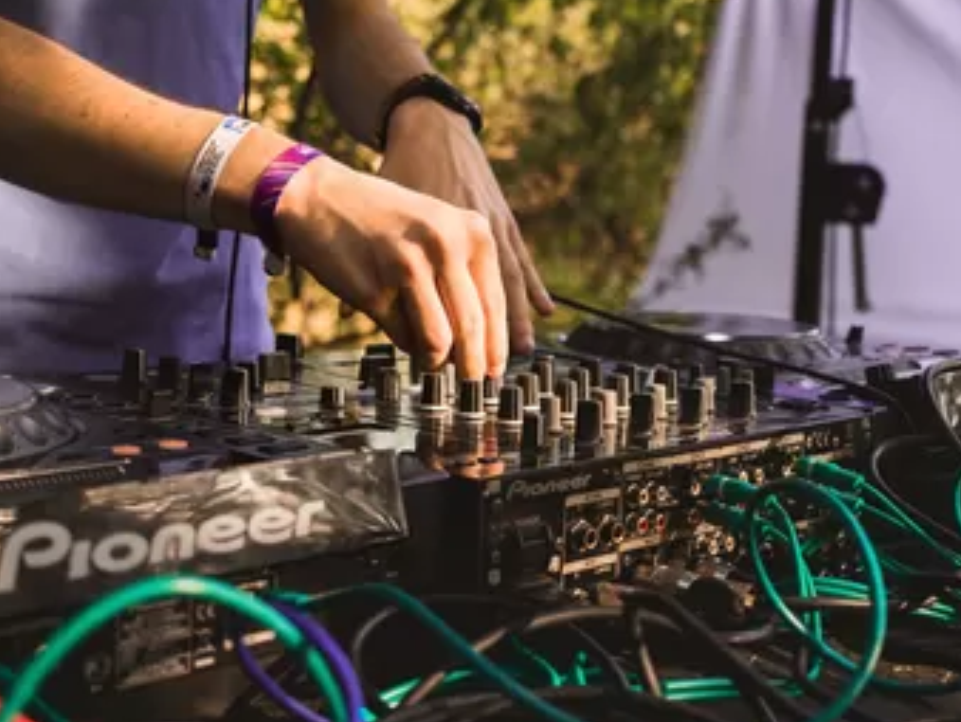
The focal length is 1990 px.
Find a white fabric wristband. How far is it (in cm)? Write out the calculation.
Position in the image: (211, 169)
Opposite edges: (191, 223), (234, 115)
Apparent size = sqrt((234 - 191)**2 + (223 - 115)**2) = 116 px
True size ~ 6.2 cm
Depth = focal length * true size / apparent size = 1990 * 6.2 / 116 = 106.4 cm
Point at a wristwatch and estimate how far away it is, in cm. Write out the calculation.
Position in the image: (433, 95)
Opposite edges: (382, 109), (479, 106)
Apparent size = sqrt((479 - 382)**2 + (109 - 106)**2) = 97 px
True size ~ 7.0 cm
Depth = focal length * true size / apparent size = 1990 * 7.0 / 97 = 143.6 cm
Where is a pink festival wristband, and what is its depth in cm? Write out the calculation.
Position in the image: (274, 197)
Opposite edges: (268, 271), (294, 143)
Apparent size = sqrt((294 - 268)**2 + (271 - 143)**2) = 131 px
True size ~ 6.9 cm
Depth = focal length * true size / apparent size = 1990 * 6.9 / 131 = 104.8 cm
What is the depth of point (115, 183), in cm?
106.8
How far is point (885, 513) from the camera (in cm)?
103.5
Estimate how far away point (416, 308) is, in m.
1.04
